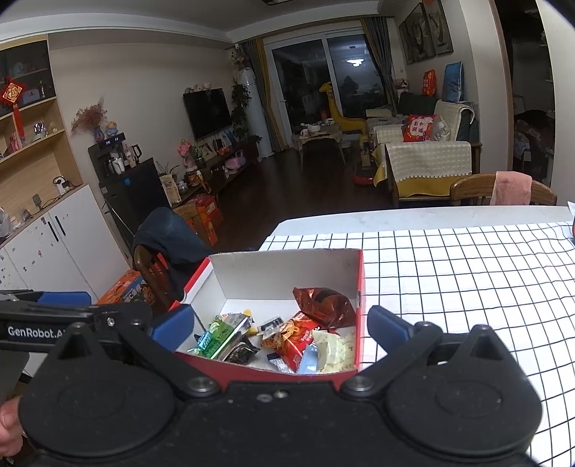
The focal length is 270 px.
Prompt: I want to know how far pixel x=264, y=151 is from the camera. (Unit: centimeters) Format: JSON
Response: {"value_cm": 466}

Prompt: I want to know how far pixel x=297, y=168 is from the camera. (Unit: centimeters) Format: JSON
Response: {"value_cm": 368}

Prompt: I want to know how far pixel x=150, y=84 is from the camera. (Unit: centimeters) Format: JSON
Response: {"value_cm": 240}

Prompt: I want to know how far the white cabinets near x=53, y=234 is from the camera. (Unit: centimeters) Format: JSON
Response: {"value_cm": 126}

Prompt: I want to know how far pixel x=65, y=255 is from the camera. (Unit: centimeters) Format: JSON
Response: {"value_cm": 134}

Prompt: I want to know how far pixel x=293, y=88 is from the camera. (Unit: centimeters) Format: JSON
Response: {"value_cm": 437}

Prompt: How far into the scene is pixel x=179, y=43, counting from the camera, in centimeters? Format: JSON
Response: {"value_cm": 277}

